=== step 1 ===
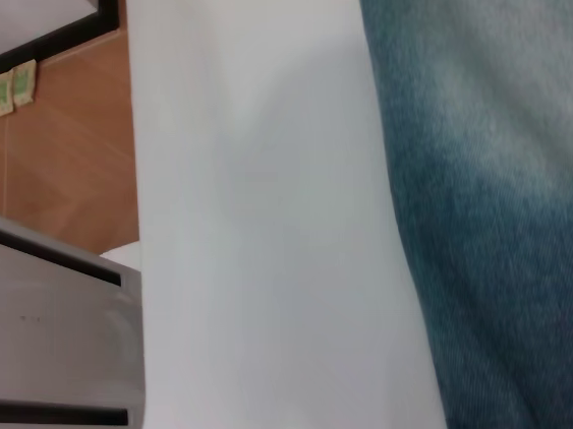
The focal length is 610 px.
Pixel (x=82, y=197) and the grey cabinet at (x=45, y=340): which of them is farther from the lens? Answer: Pixel (x=82, y=197)
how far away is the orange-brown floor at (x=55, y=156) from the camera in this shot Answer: 4.6 feet
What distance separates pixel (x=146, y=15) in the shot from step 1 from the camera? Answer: 1.1 feet
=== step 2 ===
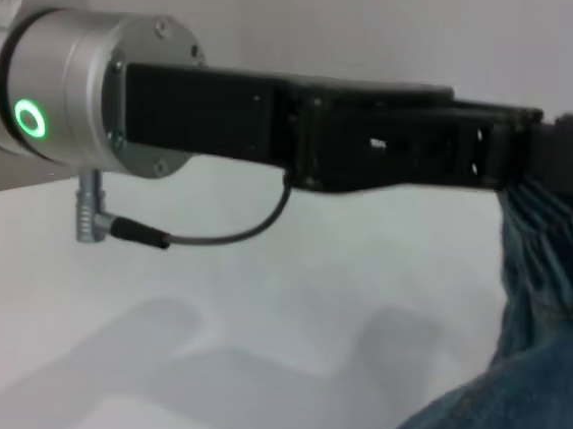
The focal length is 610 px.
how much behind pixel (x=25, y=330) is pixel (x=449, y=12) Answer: 0.4 feet
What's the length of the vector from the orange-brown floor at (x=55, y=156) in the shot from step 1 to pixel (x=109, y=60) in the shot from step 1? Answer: 0.8 feet
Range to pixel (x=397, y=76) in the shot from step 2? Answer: 2.2 feet
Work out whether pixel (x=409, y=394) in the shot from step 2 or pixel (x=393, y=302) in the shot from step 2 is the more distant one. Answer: Pixel (x=393, y=302) in the shot from step 2
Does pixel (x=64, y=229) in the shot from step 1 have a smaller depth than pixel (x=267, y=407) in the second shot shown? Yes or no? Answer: No
